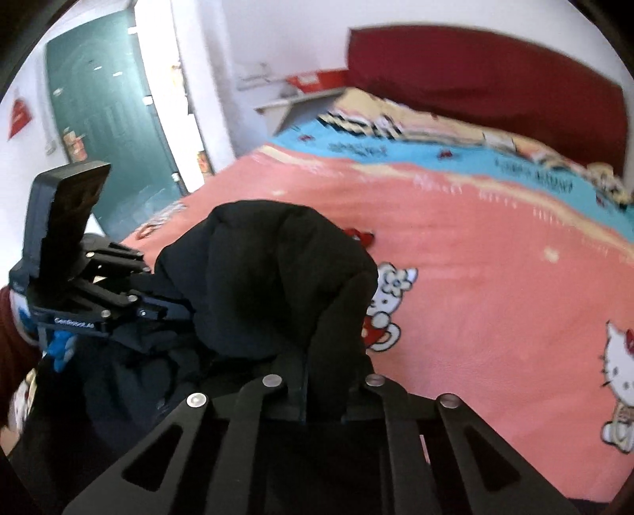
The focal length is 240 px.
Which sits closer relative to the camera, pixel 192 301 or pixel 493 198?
pixel 192 301

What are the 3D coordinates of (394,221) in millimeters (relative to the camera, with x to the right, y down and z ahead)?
(113, -78, 372)

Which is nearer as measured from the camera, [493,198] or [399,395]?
[399,395]

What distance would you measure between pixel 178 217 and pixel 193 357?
0.45 m

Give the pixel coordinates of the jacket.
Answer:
[277,273]

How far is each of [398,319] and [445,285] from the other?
0.08 meters

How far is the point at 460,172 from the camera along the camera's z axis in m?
0.48

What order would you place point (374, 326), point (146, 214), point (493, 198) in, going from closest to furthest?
1. point (374, 326)
2. point (493, 198)
3. point (146, 214)

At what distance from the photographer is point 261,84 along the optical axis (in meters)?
0.93

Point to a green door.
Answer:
(107,115)

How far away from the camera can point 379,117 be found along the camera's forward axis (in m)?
0.86

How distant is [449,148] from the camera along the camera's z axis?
596mm

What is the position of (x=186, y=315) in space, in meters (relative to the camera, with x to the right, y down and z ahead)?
(-0.104, 0.034, 0.166)

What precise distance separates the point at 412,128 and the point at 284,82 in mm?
764

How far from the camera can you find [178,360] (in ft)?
0.54

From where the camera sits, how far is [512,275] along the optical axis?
0.26 meters

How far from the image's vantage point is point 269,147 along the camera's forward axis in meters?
0.77

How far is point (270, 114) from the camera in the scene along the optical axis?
39.65 inches

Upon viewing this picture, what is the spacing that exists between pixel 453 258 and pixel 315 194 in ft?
0.94

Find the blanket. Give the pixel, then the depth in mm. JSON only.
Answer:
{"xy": [495, 277], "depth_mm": 264}
